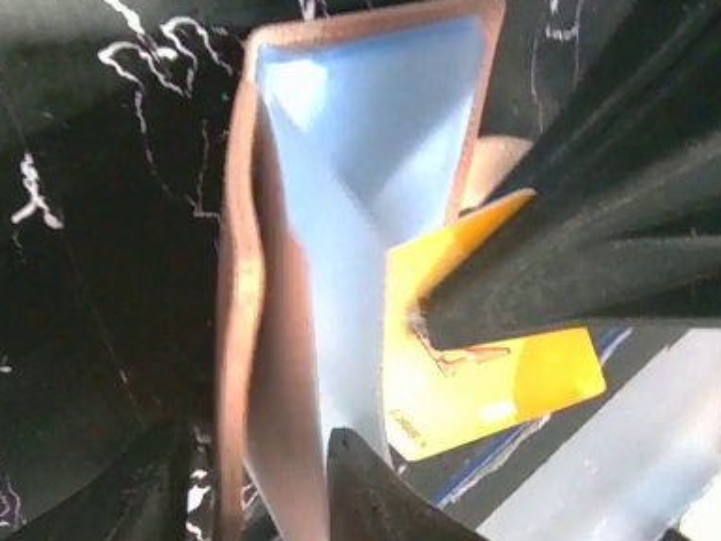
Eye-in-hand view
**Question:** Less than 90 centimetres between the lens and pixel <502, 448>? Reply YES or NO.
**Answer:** YES

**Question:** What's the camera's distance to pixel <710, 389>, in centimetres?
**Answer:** 61.6 centimetres

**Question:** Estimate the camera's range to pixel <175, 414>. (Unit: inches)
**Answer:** 7.7 inches

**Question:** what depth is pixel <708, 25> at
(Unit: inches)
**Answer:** 5.1 inches

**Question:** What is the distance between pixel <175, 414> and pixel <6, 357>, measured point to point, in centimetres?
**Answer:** 5.4 centimetres

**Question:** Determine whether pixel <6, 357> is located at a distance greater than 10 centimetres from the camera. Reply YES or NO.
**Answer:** YES

